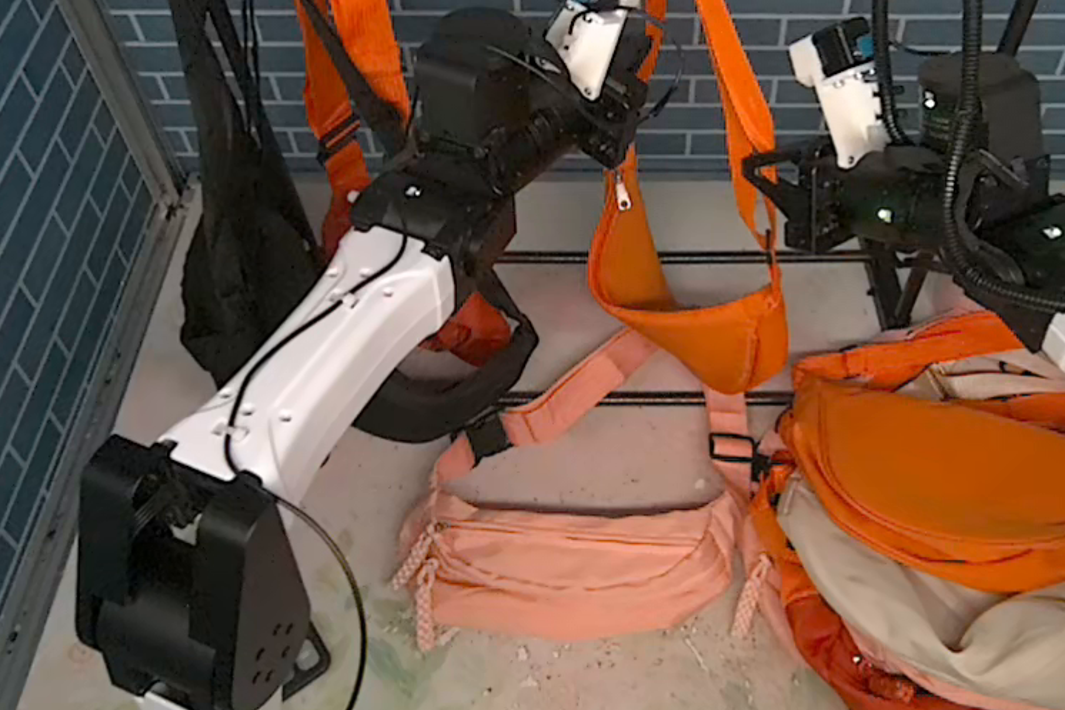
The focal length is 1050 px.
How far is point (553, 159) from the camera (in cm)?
70.4
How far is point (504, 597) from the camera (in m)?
0.86
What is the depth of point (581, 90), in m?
0.71
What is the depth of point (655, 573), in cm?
85.1
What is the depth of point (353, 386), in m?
0.55
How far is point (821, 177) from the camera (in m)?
0.68
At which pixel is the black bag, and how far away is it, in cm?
(259, 229), 87.5 cm
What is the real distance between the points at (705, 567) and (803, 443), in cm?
13.1
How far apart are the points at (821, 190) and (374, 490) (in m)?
0.54
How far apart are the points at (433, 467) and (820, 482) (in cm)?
34.1
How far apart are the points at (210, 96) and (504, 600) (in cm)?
45.7
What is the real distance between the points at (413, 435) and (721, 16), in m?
0.50
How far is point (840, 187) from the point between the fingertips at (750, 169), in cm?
10.2
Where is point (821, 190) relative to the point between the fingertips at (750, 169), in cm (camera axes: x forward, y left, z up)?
-9.8, -3.5, -2.4
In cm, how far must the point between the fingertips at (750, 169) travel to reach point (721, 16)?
11.5
